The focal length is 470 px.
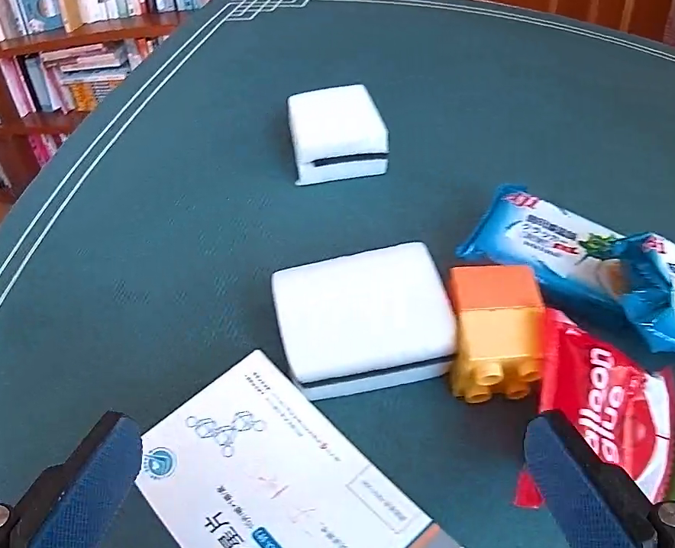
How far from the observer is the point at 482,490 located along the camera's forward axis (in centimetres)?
14.8

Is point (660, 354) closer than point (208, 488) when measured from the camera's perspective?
No

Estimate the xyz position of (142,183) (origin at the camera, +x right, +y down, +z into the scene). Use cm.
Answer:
(-11.3, -5.3, 25.3)

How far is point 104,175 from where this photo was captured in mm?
260

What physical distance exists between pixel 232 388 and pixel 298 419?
0.026 meters

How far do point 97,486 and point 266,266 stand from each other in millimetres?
138

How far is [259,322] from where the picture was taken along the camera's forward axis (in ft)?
0.636

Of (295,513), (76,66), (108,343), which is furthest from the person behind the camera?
(76,66)

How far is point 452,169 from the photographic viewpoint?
0.817 ft

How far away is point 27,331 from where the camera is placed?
0.631 feet

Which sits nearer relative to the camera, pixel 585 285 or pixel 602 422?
pixel 602 422

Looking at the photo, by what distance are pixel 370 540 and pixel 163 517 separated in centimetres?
6.4

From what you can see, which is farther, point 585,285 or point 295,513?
point 585,285

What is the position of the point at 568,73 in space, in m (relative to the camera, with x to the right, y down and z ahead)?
(0.186, -0.162, 0.322)

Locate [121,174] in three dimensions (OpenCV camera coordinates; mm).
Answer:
(-131, -61, 260)

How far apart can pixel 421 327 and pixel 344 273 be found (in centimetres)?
3.5

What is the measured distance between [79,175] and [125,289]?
108mm

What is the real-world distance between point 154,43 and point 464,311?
1.015 meters

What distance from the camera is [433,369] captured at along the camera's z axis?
6.60 inches

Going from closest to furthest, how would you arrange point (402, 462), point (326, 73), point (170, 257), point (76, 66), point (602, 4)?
point (402, 462) → point (170, 257) → point (326, 73) → point (602, 4) → point (76, 66)

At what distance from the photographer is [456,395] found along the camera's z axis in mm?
169

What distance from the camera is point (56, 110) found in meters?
1.102

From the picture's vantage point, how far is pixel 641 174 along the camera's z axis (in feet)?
0.813
